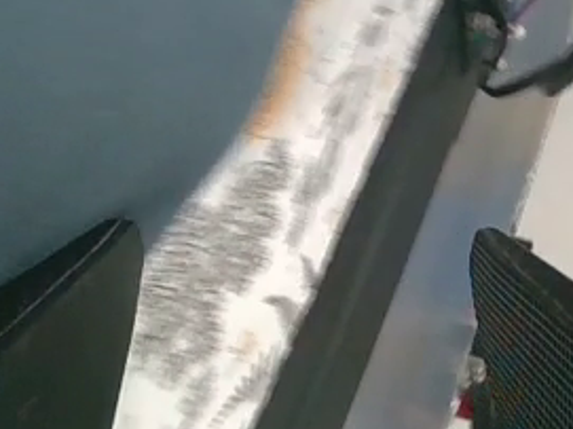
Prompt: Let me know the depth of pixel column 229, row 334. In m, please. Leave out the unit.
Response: 0.26

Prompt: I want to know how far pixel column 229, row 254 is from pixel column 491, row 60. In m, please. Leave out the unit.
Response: 0.31

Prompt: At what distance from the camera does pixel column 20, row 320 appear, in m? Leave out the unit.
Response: 0.10

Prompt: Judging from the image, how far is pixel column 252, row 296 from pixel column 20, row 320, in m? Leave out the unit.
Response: 0.17

